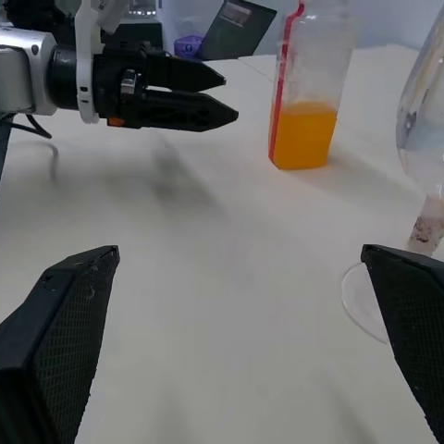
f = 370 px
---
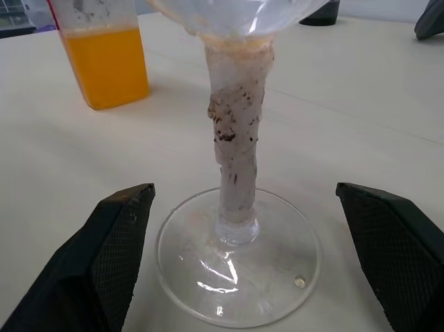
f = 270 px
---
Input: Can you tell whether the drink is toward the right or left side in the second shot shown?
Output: Left
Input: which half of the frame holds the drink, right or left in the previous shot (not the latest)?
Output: Right
